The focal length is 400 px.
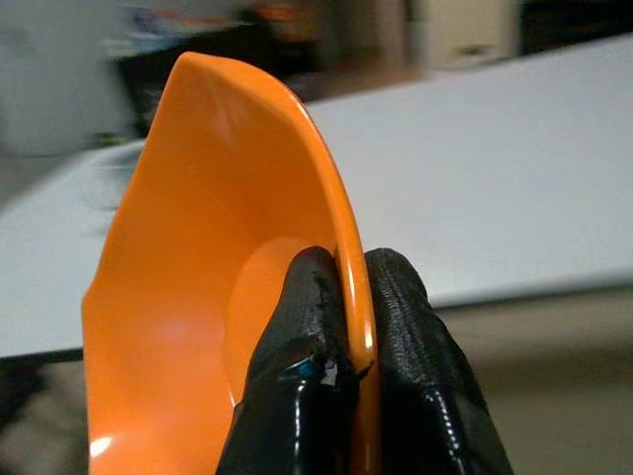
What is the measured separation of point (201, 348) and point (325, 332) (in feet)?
0.449

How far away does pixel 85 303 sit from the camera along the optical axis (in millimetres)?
192

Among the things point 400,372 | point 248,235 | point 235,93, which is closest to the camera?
point 400,372

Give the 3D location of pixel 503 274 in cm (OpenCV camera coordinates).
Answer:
(13.7, 2.9, 29.2)

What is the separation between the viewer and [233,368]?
17.3 cm

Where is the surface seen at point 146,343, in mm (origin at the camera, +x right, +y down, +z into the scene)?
(-78, 51, 186)

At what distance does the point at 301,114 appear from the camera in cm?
8.7

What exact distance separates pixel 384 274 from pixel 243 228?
0.095 m

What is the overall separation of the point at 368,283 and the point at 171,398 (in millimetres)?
147

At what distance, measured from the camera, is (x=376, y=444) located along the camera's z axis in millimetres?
61

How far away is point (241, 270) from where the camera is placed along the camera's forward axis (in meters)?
0.172

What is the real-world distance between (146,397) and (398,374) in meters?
0.160

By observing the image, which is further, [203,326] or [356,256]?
[203,326]

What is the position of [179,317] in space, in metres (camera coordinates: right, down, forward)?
(-0.062, 0.038, 0.185)

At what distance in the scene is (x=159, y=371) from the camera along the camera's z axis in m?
0.183

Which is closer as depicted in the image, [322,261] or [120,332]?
[322,261]

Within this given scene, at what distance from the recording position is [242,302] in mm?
171

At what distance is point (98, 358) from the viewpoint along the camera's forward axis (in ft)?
0.615

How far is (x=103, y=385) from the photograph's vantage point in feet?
0.602

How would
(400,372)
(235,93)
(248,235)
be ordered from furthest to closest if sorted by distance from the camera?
(248,235) > (235,93) > (400,372)

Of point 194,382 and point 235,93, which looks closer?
point 235,93

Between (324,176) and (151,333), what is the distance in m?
0.144

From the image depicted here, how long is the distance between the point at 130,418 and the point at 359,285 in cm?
16.1
